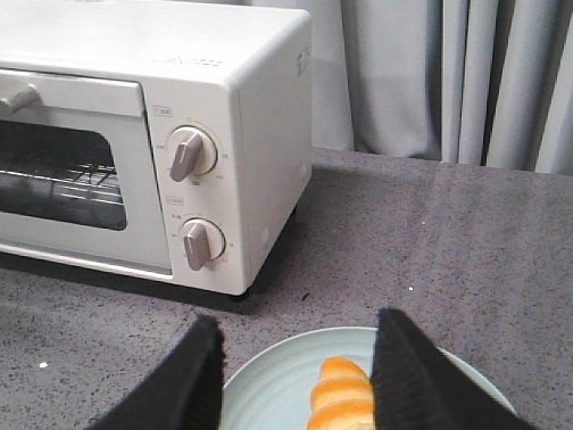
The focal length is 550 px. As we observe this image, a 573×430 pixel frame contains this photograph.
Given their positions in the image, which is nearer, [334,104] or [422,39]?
[422,39]

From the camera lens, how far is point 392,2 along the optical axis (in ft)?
2.127

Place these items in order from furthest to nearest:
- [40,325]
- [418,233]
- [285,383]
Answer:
[418,233] → [40,325] → [285,383]

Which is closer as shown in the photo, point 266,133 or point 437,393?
point 437,393

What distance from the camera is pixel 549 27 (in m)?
0.607

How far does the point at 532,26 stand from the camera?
1.975 ft

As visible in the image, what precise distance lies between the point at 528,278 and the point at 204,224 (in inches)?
11.58

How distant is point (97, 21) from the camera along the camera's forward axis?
1.575 feet

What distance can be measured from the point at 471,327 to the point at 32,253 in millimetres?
370

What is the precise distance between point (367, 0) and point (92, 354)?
19.35 inches

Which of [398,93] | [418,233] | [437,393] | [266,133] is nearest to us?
[437,393]

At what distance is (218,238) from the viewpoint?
1.360 feet

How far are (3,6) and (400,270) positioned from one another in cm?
44.7

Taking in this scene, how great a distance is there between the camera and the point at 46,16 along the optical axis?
1.625ft

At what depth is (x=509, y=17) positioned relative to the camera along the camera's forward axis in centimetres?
61.6

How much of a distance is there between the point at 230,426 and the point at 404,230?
0.283 m

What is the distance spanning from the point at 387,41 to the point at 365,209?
22.3 cm

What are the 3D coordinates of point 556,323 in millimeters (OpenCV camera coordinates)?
(218, 88, 448)

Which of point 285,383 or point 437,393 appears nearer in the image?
point 437,393

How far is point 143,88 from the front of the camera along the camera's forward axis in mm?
371

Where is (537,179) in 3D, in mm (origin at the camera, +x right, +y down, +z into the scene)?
(295, -42, 649)

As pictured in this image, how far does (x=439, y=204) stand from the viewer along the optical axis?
0.608 metres

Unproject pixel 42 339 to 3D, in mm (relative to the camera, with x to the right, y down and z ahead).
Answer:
(-190, 97, 448)
